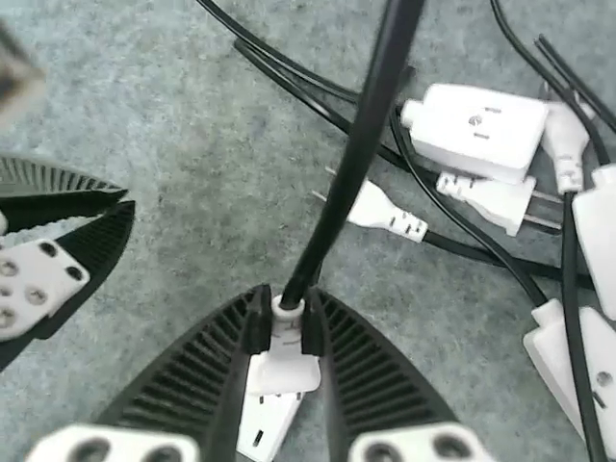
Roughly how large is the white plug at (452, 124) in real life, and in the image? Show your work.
Real size ≈ 5.8 cm
Endpoints: (401, 113), (537, 144)
Apparent size = √((537 − 401)² + (144 − 113)²) = 139 px
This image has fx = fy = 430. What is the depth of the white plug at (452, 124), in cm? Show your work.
Distance = focal length × real size ÷ apparent size = 430 × 5.8 ÷ 139 = 17.9 cm
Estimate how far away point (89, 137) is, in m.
0.231
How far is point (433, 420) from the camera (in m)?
0.081
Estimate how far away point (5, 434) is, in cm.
21.2
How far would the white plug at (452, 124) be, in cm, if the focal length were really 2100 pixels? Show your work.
Distance = focal length × real size ÷ apparent size = 2100 × 5.8 ÷ 139 = 87.6 cm
